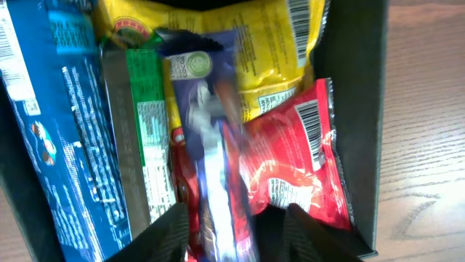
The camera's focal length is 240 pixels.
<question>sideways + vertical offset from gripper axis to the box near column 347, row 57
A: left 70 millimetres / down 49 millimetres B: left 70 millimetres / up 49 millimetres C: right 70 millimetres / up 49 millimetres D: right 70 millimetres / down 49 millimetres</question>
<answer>C</answer>
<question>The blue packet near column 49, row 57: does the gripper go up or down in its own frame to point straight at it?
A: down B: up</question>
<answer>B</answer>
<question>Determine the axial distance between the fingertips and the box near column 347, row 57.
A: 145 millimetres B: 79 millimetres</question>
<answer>B</answer>
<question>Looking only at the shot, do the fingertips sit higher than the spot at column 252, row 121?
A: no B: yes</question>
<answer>A</answer>
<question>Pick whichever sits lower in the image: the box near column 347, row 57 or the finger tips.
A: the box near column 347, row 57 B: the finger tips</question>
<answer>B</answer>
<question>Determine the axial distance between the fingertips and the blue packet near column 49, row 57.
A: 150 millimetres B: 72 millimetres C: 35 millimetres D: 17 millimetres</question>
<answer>C</answer>
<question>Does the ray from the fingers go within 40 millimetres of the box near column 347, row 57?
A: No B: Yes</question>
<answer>A</answer>
